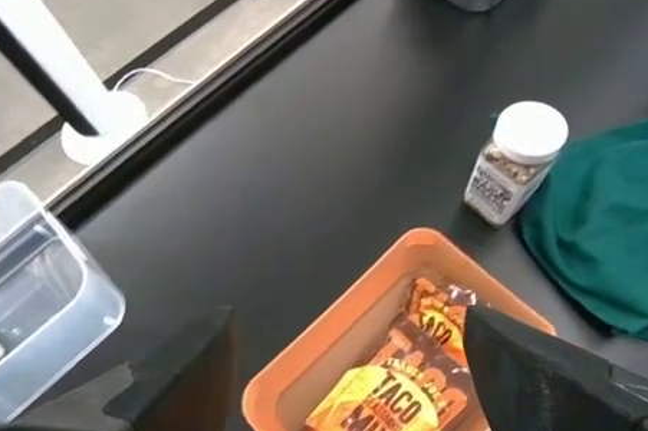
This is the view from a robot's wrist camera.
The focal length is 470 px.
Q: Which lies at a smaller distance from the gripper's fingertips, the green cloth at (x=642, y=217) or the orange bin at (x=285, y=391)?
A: the orange bin
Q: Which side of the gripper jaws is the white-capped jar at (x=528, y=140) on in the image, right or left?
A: right
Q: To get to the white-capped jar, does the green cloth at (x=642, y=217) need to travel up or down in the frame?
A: up
